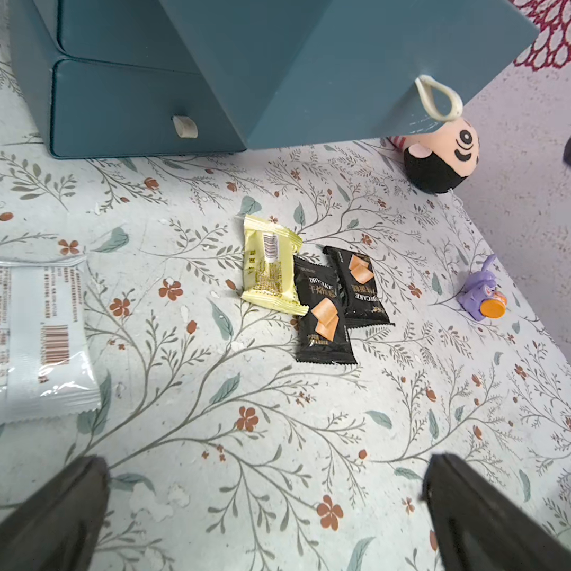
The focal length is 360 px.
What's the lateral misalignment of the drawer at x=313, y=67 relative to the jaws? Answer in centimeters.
Right: 1.1cm.

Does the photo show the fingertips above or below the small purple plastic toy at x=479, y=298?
Below.

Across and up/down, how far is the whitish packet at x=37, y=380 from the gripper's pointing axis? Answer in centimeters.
Left: 11.3cm, down: 3.1cm.

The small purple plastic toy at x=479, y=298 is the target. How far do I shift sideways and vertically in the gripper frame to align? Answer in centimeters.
Right: 24.0cm, down: 12.7cm.

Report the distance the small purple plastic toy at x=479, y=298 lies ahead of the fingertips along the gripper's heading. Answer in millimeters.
299mm.

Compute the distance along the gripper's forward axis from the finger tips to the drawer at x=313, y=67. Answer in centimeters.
5.8cm.

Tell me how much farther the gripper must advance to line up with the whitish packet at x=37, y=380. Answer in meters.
0.067m.

